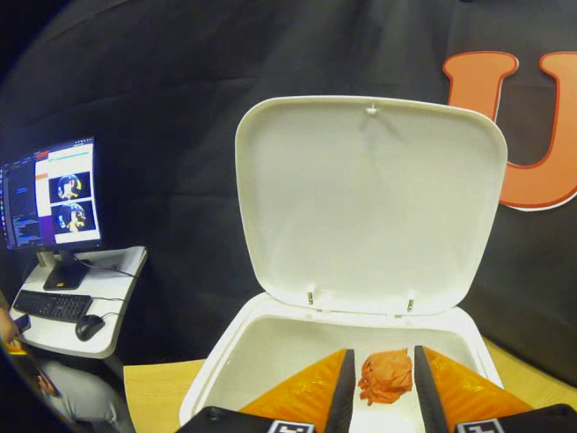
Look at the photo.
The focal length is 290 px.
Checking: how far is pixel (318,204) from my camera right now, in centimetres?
approximately 22.4 centimetres
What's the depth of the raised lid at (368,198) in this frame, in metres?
approximately 0.209 metres
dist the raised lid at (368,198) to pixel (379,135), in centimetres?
approximately 5.6 centimetres
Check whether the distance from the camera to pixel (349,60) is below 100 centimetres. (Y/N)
Y
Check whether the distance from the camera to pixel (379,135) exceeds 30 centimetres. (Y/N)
N
